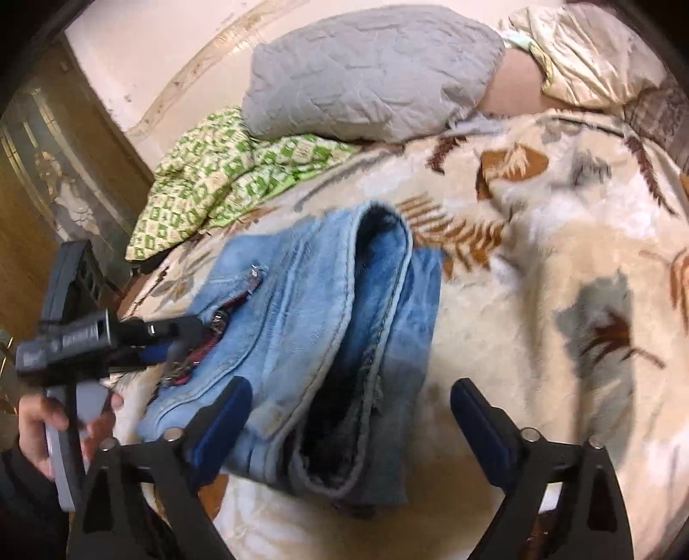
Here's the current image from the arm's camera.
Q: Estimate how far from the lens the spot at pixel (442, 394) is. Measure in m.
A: 0.139 m from the camera.
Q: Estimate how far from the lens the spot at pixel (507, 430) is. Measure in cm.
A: 6.7 cm, roughly.
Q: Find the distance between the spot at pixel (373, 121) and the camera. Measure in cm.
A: Roughly 36.7 cm from the viewpoint.
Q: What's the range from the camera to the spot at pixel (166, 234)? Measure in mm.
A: It's roughly 539 mm from the lens.
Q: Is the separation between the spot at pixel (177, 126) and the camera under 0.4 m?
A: Nope.
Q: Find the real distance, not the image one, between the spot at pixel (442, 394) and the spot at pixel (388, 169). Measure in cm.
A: It's about 33.2 cm.
